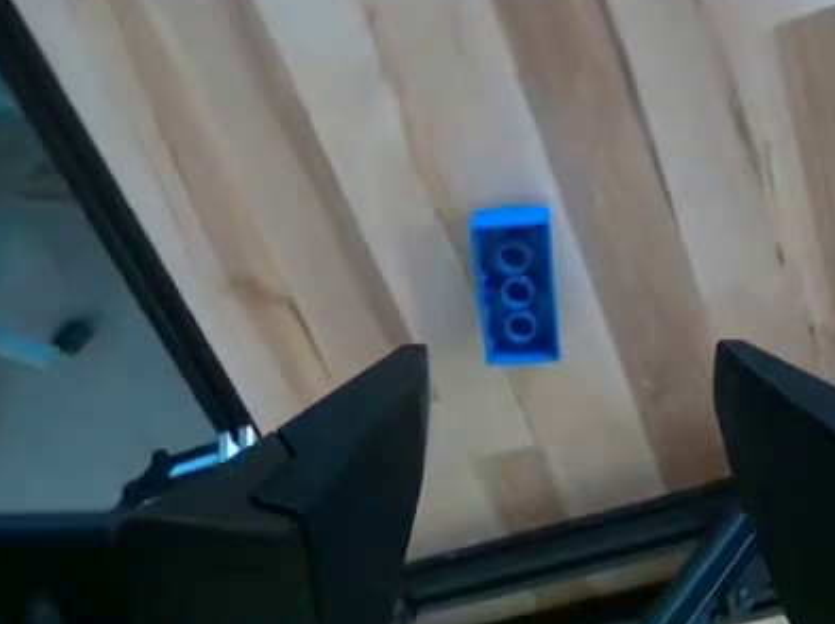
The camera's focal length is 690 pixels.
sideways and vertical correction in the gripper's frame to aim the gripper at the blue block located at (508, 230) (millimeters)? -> 14 to the left, then 36 down
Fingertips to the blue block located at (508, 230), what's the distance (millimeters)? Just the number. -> 177
